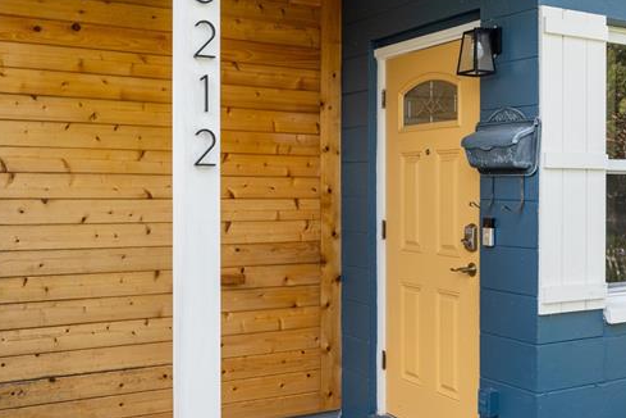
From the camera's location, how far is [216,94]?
2.53 m

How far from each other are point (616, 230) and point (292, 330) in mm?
1804

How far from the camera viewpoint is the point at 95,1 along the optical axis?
12.6ft

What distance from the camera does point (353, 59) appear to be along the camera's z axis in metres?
4.24

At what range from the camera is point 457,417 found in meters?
3.53

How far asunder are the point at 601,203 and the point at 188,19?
178 centimetres

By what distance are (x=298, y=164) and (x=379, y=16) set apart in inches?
35.4

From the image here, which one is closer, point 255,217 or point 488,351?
point 488,351

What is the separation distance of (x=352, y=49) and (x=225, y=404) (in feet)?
6.44

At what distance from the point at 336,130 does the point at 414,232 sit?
2.68 feet

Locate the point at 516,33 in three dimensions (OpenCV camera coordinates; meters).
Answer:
(0.81, -0.70, 3.07)

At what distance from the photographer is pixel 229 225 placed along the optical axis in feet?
13.5

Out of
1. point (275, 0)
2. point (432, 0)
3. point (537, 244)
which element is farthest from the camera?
point (275, 0)

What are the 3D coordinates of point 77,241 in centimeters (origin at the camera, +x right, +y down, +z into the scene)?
(-108, 15, 384)

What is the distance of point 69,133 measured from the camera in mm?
3819

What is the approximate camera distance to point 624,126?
3.30 m

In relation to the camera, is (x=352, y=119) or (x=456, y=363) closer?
(x=456, y=363)

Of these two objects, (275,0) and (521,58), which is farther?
(275,0)

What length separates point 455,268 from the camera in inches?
140

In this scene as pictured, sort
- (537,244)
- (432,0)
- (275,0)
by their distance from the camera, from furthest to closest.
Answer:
(275,0) → (432,0) → (537,244)

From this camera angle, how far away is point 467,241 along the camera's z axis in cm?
343

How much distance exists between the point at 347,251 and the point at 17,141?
5.62 feet

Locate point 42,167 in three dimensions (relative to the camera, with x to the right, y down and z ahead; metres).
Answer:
(-1.23, -0.19, 3.78)
